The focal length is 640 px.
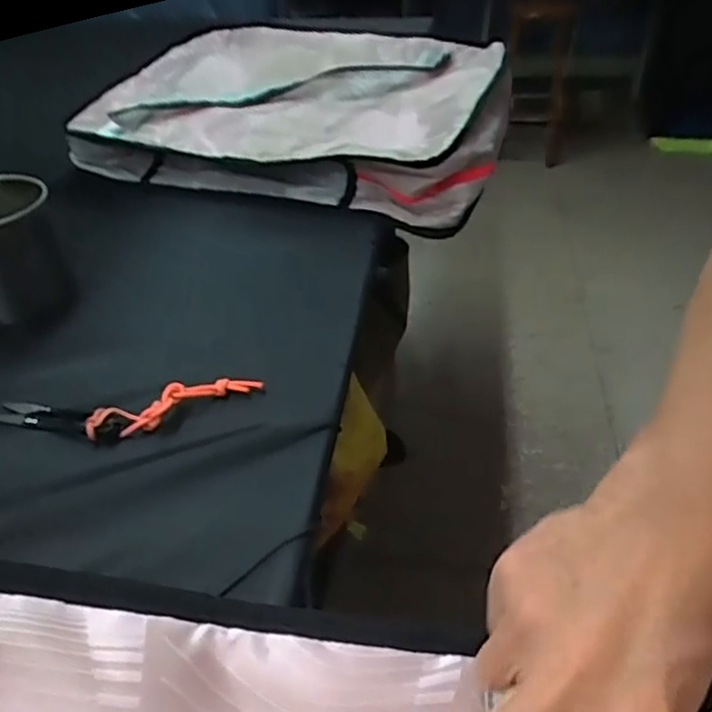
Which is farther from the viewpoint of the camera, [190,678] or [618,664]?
[190,678]

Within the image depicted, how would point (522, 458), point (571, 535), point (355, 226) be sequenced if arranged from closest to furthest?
point (571, 535)
point (355, 226)
point (522, 458)

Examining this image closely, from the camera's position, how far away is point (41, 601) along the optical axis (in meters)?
0.256

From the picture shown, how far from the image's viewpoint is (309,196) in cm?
71.1

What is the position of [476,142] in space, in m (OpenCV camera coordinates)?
(0.127, -0.226, 0.676)

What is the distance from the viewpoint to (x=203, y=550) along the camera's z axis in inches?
14.67

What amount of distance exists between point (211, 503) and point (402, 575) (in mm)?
869

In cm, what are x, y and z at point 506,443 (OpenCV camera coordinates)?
(33.3, 19.4, 141.8)

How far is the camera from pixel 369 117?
78.8 cm

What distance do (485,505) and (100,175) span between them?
3.081ft

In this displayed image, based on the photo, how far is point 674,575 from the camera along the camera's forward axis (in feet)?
0.762

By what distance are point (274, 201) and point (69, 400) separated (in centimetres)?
35.3

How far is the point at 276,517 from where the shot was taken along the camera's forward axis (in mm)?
381

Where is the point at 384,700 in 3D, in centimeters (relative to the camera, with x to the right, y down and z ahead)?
(1.2, 14.1, 26.2)

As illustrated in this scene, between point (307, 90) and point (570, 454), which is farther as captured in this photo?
point (570, 454)

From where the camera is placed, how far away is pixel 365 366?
1.191m

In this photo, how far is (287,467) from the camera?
0.407 m

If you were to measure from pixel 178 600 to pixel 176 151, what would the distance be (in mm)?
572

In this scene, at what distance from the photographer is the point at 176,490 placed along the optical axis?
15.77 inches

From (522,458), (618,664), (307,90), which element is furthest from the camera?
(522,458)

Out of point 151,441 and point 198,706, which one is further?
point 151,441

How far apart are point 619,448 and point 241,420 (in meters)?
1.297

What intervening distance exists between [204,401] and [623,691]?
321mm
